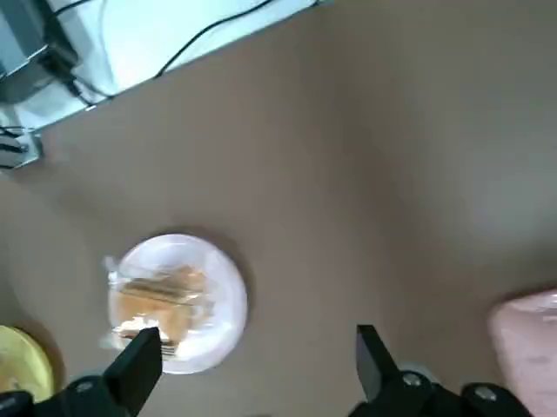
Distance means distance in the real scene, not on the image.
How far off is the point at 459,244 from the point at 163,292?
0.375m

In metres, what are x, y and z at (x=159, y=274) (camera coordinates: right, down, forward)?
(-0.160, 0.087, 0.448)

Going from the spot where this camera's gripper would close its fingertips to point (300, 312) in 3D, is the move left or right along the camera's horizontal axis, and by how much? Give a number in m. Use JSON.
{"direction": "right", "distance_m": 0.036}

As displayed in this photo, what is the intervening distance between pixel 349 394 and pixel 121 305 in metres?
0.307

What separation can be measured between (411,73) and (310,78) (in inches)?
4.99

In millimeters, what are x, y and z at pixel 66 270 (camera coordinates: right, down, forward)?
(-299, 85, 470)

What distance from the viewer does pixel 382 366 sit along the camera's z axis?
0.359 feet

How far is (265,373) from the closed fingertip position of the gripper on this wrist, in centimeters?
33.0

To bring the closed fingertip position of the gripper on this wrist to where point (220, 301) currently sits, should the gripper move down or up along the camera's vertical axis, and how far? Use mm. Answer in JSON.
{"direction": "down", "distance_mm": 66}

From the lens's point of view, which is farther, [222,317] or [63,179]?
[63,179]

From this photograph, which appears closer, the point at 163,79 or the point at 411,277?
the point at 411,277

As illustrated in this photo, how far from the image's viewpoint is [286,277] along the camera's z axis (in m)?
0.440

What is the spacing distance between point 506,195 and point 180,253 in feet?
1.373

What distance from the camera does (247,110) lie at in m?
0.443

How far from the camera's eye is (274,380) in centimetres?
44.2

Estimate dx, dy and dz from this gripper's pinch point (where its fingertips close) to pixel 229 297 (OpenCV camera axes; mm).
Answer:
(-57, 59, 281)

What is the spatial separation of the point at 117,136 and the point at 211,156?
0.138 metres

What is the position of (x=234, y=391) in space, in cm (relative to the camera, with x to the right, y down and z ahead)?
(-6.0, 24.3, 44.7)

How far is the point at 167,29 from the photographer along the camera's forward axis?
0.452 meters

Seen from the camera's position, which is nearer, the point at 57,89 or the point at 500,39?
the point at 500,39

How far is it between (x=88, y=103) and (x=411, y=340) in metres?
0.537

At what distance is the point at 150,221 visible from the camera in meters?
0.458

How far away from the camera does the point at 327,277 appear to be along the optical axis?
0.435 metres

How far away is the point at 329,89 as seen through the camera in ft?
1.418

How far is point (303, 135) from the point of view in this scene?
17.17 inches
